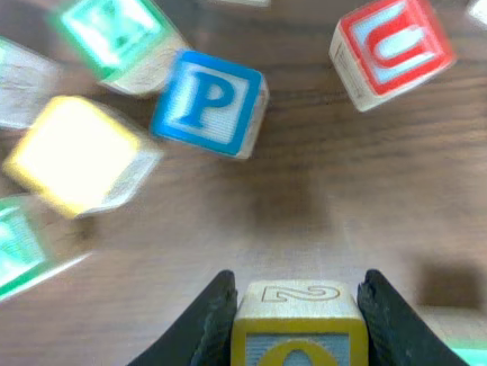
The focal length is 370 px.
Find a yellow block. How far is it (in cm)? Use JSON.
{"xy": [71, 157], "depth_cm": 12.1}
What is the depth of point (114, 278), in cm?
15.1
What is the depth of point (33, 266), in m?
0.121
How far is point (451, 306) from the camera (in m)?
0.152
